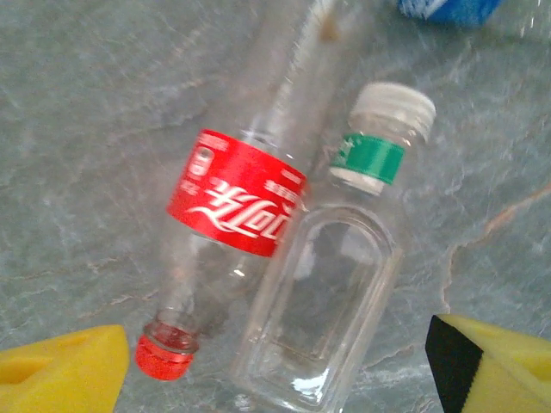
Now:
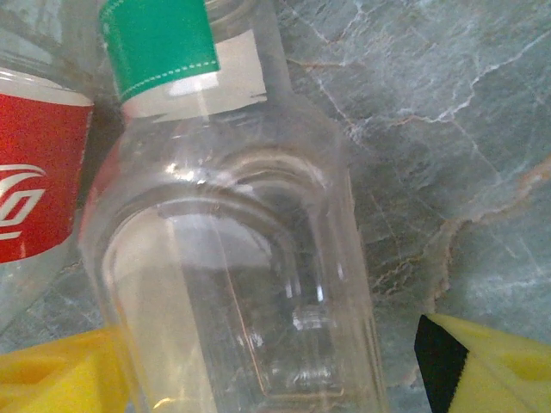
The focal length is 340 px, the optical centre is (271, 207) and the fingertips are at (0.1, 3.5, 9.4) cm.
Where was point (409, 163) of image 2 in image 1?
[431, 214]
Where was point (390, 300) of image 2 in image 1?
[419, 289]
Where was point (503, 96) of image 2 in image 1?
[475, 185]
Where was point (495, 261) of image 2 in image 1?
[475, 268]
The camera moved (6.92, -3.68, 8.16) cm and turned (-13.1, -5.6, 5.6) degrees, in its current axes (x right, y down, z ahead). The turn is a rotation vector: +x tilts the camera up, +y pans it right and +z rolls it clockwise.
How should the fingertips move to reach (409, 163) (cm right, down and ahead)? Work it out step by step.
Same point in image 1: (431, 214)
Lens distortion: small
Corrected for the turn = (431, 214) rotated by (13.1, 5.6, -5.6) degrees = (475, 115)
Parallax in x = 475 - 409 = 66 px
Pixels from centre = 475 - 271 = 204 px
Depth = (focal length * move right - pixels from centre * move ahead) / parallax = (340 * 6.92 - 204 * 8.16) / 66 = (2352.8 - 1664.64) / 66 = 688.16 / 66 = 10.4 cm
Right of the camera = (x - centre x) * depth / focal length = (409 - 271) * 10.4 / 340 = 4.2 cm
Down from the camera = (y - centre y) * depth / focal length = (163 - 207) * 10.4 / 340 = -1.3 cm
Offset = (right, down, depth) - fingertips = (4.2, -1.3, 10.4) - (0.1, 3.5, 9.4) = (4.1, -4.8, 1.0) cm
Between the fingers? no
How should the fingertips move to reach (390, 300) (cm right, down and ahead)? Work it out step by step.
Same point in image 1: (419, 289)
Lens distortion: small
Corrected for the turn = (419, 289) rotated by (13.1, 5.6, -5.6) degrees = (460, 195)
Parallax in y = 195 - 300 = -105 px
Pixels from centre = 195 - 207 = -12 px
Depth = (focal length * move down - pixels from centre * move ahead) / parallax = (340 * (-3.68) - (-12) * 8.16) / (-105) = (-1251.2 - (-97.92)) / (-105) = -1153.28 / (-105) = 11.0 cm
Right of the camera = (x - centre x) * depth / focal length = (390 - 271) * 11.0 / 340 = 3.9 cm
Down from the camera = (y - centre y) * depth / focal length = (300 - 207) * 11.0 / 340 = 3.0 cm
Offset = (right, down, depth) - fingertips = (3.9, 3.0, 11.0) - (0.1, 3.5, 9.4) = (3.8, -0.5, 1.6) cm
Between the fingers? no
